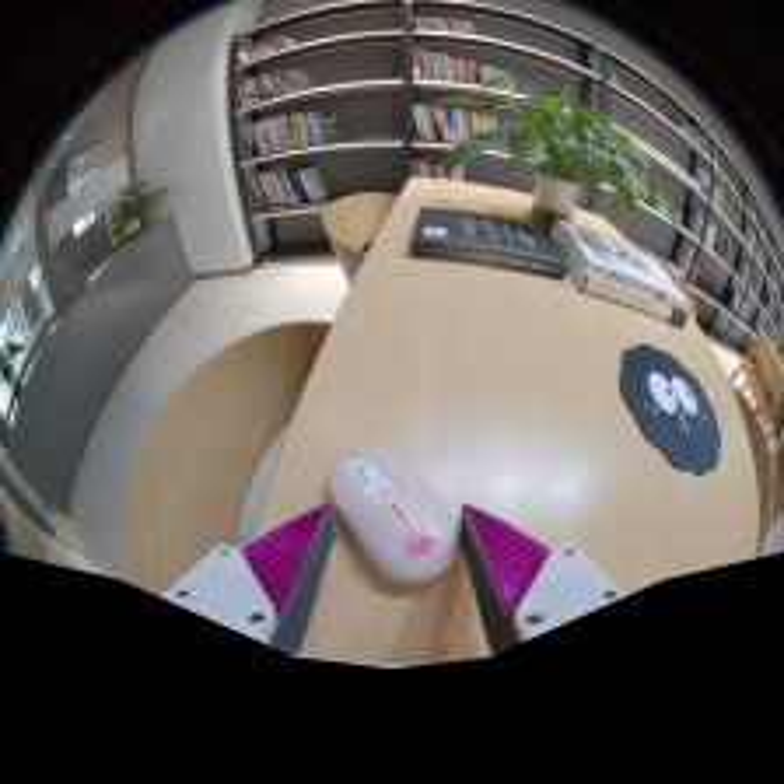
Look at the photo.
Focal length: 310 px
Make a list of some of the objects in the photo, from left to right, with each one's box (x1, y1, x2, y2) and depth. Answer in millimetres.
- wooden chair: [122, 322, 329, 595], 298 mm
- white book: [298, 168, 329, 203], 1573 mm
- wooden chair: [322, 192, 396, 284], 761 mm
- black book: [410, 206, 567, 276], 430 mm
- white book: [553, 220, 690, 312], 375 mm

